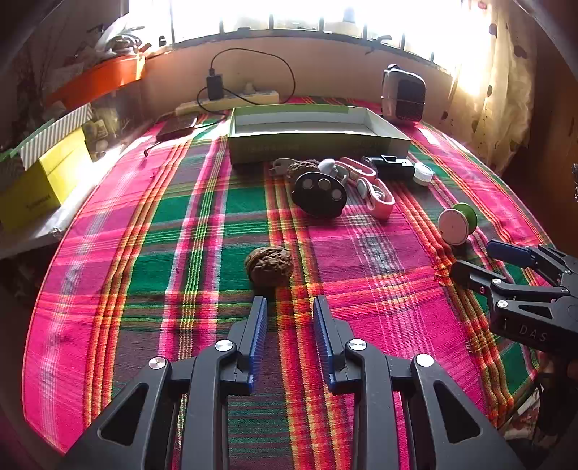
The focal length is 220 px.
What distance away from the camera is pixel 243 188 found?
213 millimetres

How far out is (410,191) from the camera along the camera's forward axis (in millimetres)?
221

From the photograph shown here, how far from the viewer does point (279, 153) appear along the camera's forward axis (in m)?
0.245

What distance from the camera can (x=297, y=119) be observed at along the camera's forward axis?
13.46 inches

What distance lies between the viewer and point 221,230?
17.5 centimetres

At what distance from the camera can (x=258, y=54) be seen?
1.442 ft

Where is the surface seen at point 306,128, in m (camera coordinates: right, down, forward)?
(0.029, -0.189, 0.325)

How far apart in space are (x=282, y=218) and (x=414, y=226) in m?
0.123

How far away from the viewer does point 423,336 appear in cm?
11.5

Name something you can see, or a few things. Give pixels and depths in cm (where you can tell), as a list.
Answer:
- orange tray (101,77)
- plaid cloth (180,216): 18.7 cm
- yellow box (43,180)
- walnut (269,266): 12.7 cm

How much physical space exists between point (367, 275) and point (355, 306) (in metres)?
0.027

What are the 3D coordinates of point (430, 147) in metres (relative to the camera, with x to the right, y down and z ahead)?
(0.272, -0.188, 0.333)

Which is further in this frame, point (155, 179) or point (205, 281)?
point (155, 179)

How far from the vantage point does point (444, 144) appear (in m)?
0.367

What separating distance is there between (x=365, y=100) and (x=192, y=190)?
64.4 centimetres

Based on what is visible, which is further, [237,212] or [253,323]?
[237,212]

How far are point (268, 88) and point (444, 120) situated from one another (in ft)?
2.233

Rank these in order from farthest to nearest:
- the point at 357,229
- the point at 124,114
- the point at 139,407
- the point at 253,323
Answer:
the point at 124,114
the point at 357,229
the point at 253,323
the point at 139,407
